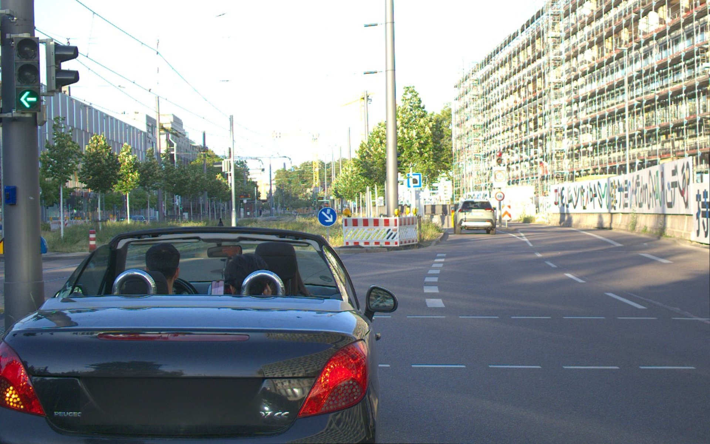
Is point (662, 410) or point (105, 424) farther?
point (662, 410)

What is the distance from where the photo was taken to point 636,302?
19822 millimetres

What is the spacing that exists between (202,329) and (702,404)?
594cm

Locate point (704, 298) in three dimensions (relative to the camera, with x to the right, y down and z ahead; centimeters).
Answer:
(571, 130, 2057)

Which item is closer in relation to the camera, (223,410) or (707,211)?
(223,410)

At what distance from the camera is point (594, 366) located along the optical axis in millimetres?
11978

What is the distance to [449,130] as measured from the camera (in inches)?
1863

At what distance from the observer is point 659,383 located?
10.8m

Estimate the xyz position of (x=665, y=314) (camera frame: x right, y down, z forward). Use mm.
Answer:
(4382, 1349, 17720)

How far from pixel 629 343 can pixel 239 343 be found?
9.58m

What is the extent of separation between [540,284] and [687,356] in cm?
1086

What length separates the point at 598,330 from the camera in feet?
50.2

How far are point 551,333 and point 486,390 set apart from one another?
466 cm

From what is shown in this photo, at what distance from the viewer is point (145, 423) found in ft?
15.9

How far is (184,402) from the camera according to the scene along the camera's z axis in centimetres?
488

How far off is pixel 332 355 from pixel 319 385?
18 cm

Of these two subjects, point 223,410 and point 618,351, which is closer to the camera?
point 223,410

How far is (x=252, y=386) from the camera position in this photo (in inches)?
194

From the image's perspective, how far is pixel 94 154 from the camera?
189 ft

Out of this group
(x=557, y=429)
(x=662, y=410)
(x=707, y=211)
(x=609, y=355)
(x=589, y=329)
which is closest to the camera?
(x=557, y=429)

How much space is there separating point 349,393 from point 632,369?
7228mm

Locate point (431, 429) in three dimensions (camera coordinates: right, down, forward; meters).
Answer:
(0.53, 1.42, 8.54)

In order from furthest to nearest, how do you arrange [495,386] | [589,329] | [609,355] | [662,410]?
[589,329] > [609,355] > [495,386] > [662,410]
